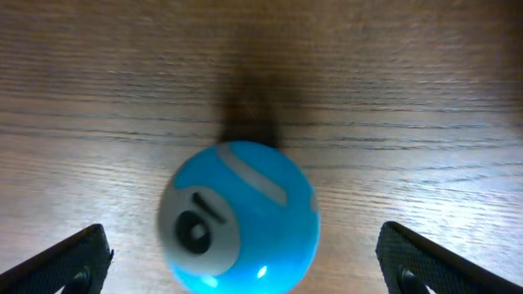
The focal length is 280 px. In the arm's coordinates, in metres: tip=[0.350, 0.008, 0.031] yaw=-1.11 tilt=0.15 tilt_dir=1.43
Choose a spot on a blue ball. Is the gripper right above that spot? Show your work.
Blue ball: pixel (240, 217)
Going straight down, the gripper lands at: (243, 238)
Error right in the picture ~ 0.000 m
Error up in the picture ~ 0.013 m
Picture right, in the arm's axes = (cos(yaw), sin(yaw)) = (cos(-1.11), sin(-1.11)) = (0.445, -0.896)
Picture up, in the arm's axes = (-sin(yaw), cos(yaw)) = (0.896, 0.445)
Move = error right * picture right + error up * picture up = 0.000 * (0.445, -0.896) + 0.013 * (0.896, 0.445) = (0.012, 0.006) m
Target = tip + move = (0.350, 0.008) + (0.012, 0.006) = (0.362, 0.014) m
Length of the move = sqrt(0.012**2 + 0.006**2) = 0.013 m
Lined up (within 0.02 m)? 0.013 < 0.02, so yes
